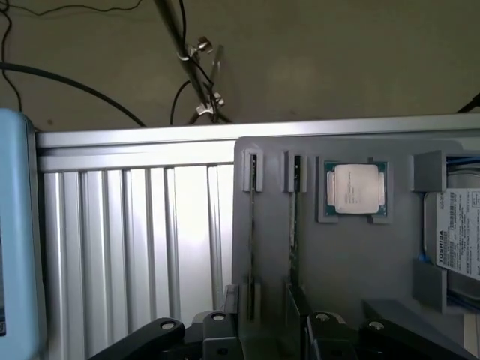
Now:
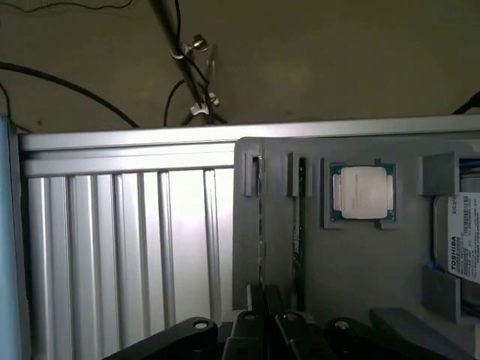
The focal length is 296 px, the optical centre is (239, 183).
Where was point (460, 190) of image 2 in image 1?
[447, 186]
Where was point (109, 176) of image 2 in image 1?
[119, 172]
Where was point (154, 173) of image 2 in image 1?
[161, 169]
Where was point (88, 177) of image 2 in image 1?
[99, 172]
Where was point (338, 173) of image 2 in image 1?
[332, 170]
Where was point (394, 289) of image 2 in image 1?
[386, 281]
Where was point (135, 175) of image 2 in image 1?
[143, 170]
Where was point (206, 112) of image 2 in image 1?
[211, 111]
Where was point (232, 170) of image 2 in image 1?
[232, 167]
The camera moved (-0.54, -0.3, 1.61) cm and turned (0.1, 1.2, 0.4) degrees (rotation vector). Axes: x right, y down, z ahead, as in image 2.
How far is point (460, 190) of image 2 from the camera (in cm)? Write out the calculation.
Same point in image 1: (447, 186)
Lens distortion: small
Without the rotation = (447, 186) rotated by (-0.1, -1.2, -0.4) degrees = (438, 185)
Parallax in x = 438 - 460 = -22 px
Pixels from centre = 438 - 239 = 199 px
Depth = (focal length · move right - pixels from centre · move ahead) / parallax = (296 · (-0.54) - 199 · 1.61) / (-22) = (-159.84 - 320.39) / (-22) = -480.23 / (-22) = 21.8 cm
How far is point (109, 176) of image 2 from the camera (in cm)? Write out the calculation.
Same point in image 1: (119, 172)
Lens distortion: small
Without the rotation = (119, 172) rotated by (-0.1, -1.2, -0.4) degrees = (112, 173)
Parallax in x = 112 - 109 = 3 px, too small to triangulate
Estimated depth ≈ 25.5 cm
